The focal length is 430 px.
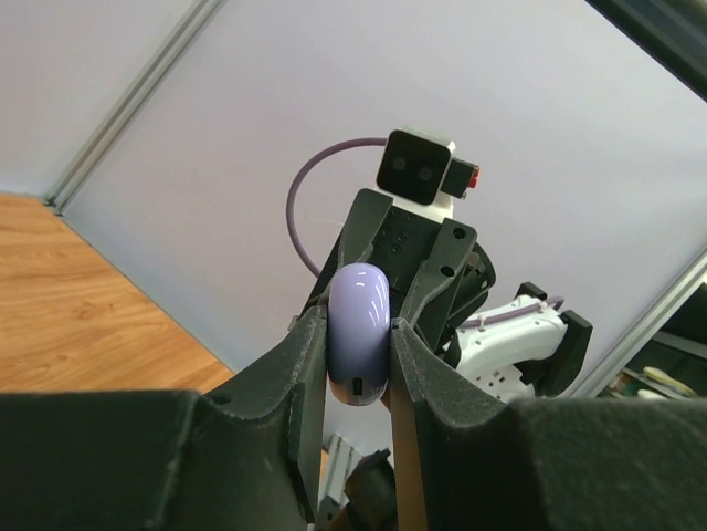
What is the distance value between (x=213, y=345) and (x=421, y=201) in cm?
70.6

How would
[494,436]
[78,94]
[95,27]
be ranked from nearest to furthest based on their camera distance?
[494,436], [95,27], [78,94]

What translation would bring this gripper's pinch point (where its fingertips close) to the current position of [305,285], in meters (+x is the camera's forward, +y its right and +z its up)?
(0.701, -0.107, -0.014)

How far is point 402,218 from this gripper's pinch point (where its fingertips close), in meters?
0.13

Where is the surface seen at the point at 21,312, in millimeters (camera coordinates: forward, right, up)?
(520, -414, -52)

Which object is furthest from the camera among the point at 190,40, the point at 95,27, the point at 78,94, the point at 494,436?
the point at 190,40

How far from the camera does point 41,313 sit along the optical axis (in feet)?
1.78

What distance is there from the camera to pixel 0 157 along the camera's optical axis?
0.70 meters

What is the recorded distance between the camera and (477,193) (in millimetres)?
804

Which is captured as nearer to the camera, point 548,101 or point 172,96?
point 548,101

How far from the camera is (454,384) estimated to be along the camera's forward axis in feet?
0.28

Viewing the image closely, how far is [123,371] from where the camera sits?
0.56 m

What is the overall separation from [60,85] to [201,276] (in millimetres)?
395

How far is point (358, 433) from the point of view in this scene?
0.86m

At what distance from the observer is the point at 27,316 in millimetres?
521

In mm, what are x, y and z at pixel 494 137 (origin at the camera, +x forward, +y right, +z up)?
(797, 248, 244)

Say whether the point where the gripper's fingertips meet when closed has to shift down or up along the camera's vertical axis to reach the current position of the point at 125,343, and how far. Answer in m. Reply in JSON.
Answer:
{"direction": "down", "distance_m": 0.088}

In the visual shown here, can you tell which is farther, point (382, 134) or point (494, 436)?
point (382, 134)

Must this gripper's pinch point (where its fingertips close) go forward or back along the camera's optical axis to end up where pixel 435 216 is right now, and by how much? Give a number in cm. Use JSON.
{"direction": "forward", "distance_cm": 13.1}

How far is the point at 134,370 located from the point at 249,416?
60.8 centimetres

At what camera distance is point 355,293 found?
134mm

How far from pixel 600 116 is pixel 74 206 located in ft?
3.40

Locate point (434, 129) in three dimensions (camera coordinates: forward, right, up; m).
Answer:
(0.804, 0.139, 0.260)

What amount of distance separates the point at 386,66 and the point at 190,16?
0.39 m

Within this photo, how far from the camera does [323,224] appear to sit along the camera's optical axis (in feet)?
2.76

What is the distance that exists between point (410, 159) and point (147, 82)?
0.77 m

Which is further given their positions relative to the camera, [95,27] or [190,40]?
[190,40]
